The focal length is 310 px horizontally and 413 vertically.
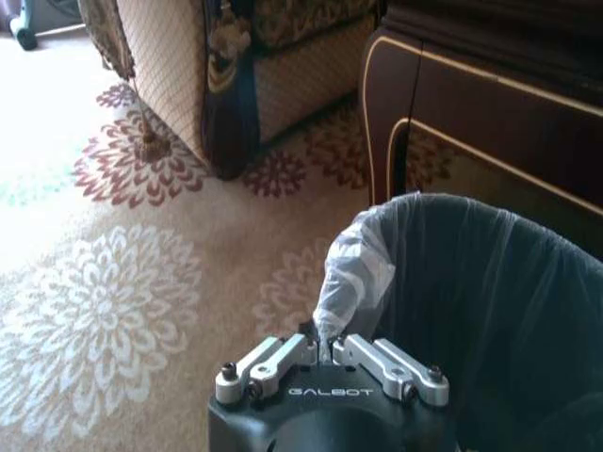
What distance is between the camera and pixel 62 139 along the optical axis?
1212 millimetres

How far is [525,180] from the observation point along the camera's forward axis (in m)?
0.515

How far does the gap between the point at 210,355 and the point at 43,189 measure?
83.0 cm

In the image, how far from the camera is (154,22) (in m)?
0.944

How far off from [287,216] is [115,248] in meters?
0.497

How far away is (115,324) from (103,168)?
0.588m

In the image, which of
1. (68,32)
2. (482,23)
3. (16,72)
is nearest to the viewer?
(482,23)

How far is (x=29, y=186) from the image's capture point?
103.5cm

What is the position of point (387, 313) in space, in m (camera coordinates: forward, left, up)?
(0.242, -0.064, -0.051)

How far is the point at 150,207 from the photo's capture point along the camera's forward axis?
0.972m

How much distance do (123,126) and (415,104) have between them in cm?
120.6

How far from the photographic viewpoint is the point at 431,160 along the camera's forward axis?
1.103 metres

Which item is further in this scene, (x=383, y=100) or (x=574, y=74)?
(x=383, y=100)

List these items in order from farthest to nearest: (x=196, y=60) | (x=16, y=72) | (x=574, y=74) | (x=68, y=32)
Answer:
(x=68, y=32), (x=16, y=72), (x=196, y=60), (x=574, y=74)

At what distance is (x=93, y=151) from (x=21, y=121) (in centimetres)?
42.6

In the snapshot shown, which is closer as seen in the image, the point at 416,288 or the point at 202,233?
the point at 416,288

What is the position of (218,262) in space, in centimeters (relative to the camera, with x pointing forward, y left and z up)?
(82.3, 23.8, -7.0)

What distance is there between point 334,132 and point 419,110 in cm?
61.8

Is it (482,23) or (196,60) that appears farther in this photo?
(196,60)

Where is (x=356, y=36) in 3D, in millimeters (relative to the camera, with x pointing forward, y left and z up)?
(1120, -183, 526)

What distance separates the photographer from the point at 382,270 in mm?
236

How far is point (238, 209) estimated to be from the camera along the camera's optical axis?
0.945m

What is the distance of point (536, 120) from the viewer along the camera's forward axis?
0.465 meters
